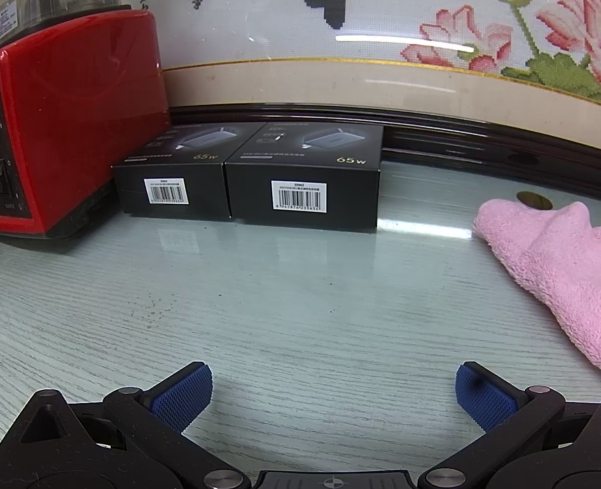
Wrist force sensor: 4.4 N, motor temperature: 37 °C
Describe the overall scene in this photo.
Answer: A gripper with blue pads reaches over a pale table with a wood-grain look. Along the back are a red appliance and two black boxes, with a fluffy pink cloth off to the right. Behind them is a framed picture of pink flowers.
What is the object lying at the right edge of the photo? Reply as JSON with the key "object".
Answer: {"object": "pink cloth"}
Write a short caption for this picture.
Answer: Robot gripper over a pale tabletop
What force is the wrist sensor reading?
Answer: 4.4 N
Would you say the surface at (x=291, y=305) sits under 5 in away from the camera? Yes or no?
Answer: No
Determine the distance from the point at pixel (x=302, y=300) to the point at pixel (x=59, y=118). In inches, please.
Answer: The distance is about 8.5 in.
